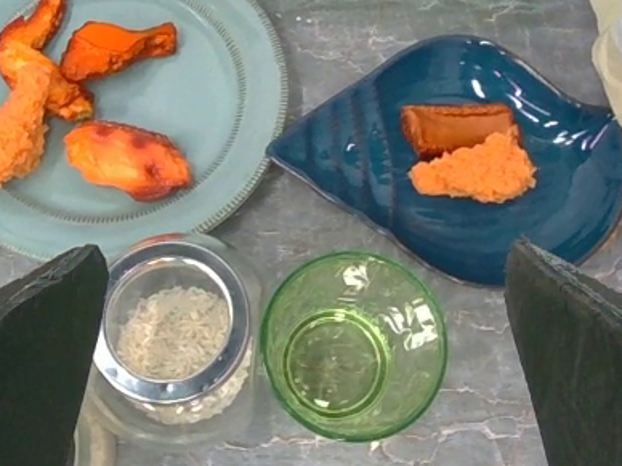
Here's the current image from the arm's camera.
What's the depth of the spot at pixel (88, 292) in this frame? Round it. About 6 inches.
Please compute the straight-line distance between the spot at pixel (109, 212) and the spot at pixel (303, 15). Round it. About 7 inches.
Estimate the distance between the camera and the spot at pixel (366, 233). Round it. About 17 inches.
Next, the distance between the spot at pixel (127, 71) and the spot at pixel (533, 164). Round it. About 10 inches.
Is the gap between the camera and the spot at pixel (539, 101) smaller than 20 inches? Yes.
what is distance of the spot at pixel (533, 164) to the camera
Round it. About 17 inches.
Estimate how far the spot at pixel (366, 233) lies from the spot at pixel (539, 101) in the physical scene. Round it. About 5 inches.
